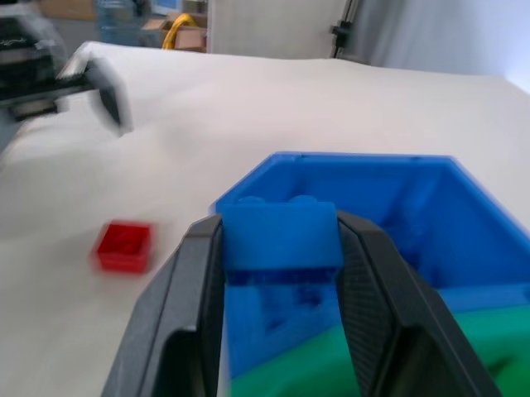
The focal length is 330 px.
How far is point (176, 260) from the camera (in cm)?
6.9
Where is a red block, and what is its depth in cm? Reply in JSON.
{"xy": [122, 250], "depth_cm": 22.5}
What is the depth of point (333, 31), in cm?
96.9
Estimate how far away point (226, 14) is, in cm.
94.0
